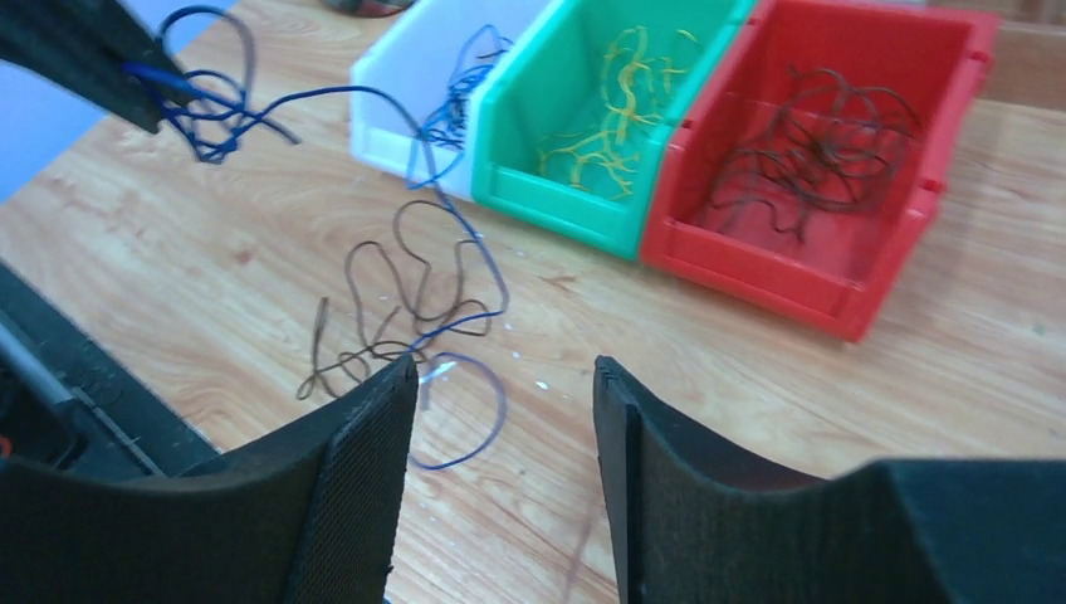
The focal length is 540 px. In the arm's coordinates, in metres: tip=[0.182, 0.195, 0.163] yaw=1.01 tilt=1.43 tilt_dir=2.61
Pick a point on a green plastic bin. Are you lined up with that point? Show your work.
Green plastic bin: pixel (546, 112)
Where the gripper would land, going straight down: (585, 495)
Gap right in the picture ≈ -0.007 m
Gap up in the picture ≈ 0.248 m
Picture right, in the arm's axes = (cos(yaw), sin(yaw)) = (cos(1.01), sin(1.01)) = (0.532, 0.847)
Picture up, in the arm's axes = (-sin(yaw), cos(yaw)) = (-0.847, 0.532)
Move = gap right · picture right + gap up · picture up = -0.007 · (0.532, 0.847) + 0.248 · (-0.847, 0.532) = (-0.214, 0.126) m
Target = tip + move = (0.182, 0.195) + (-0.214, 0.126) = (-0.032, 0.321) m
Length of the move = √((-0.214)² + 0.126²) = 0.248 m
Lined up (within 0.02 m)? 0.248 ≥ 0.02, so no
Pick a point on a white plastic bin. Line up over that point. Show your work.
White plastic bin: pixel (405, 66)
Where the gripper would land, going straight down: (585, 495)
Gap right in the picture ≈ -0.113 m
Gap up in the picture ≈ 0.307 m
Picture right, in the arm's axes = (cos(yaw), sin(yaw)) = (cos(1.01), sin(1.01)) = (0.532, 0.847)
Picture up, in the arm's axes = (-sin(yaw), cos(yaw)) = (-0.847, 0.532)
Move = gap right · picture right + gap up · picture up = -0.113 · (0.532, 0.847) + 0.307 · (-0.847, 0.532) = (-0.320, 0.068) m
Target = tip + move = (0.182, 0.195) + (-0.320, 0.068) = (-0.138, 0.263) m
Length of the move = √((-0.320)² + 0.068²) = 0.327 m
Lined up before moving (within 0.02 m)? 0.327 ≥ 0.02, so no
